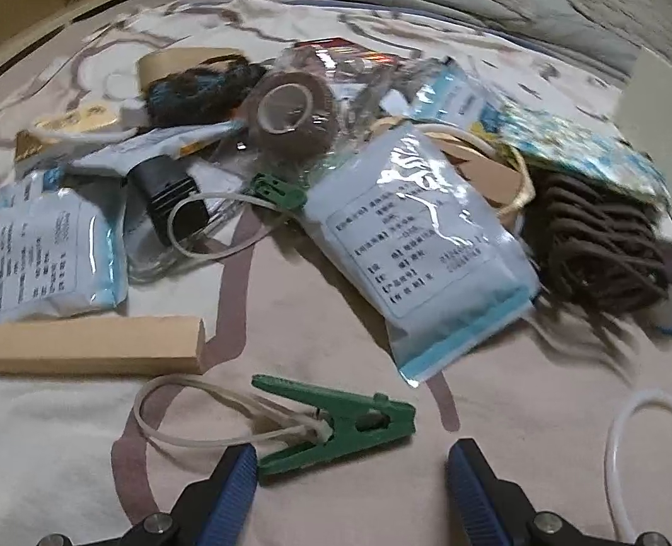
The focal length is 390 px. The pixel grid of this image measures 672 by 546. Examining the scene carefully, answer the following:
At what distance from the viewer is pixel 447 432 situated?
119mm

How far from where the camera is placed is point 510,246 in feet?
0.464

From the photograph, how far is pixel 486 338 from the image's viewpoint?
143 mm

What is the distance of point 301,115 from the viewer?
0.181 m

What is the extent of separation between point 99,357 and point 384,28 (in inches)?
18.09

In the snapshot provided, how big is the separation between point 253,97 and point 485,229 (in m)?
0.135

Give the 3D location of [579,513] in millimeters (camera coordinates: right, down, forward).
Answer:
(87, 80, 97)

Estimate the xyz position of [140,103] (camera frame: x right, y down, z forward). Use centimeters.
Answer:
(-13.3, -12.3, 22.6)

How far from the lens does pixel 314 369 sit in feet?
0.432

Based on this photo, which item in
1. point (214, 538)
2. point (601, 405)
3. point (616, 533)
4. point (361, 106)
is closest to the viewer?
point (214, 538)

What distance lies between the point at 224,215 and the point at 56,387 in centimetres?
10.5

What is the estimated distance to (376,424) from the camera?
11.4 cm

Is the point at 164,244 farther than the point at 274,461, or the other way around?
the point at 164,244

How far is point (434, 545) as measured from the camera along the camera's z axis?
92 mm

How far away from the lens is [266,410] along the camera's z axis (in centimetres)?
11.9

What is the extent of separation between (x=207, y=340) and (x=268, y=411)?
0.037 meters

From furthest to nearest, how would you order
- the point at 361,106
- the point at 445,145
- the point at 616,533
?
the point at 361,106 → the point at 445,145 → the point at 616,533

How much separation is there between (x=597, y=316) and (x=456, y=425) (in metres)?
0.099

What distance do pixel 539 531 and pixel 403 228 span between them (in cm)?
11.3

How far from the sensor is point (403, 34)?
39.7 cm

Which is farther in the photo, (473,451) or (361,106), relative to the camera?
(361,106)

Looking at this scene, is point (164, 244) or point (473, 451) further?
point (164, 244)

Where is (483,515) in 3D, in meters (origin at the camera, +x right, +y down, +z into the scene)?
(0.036, 0.056, 0.074)
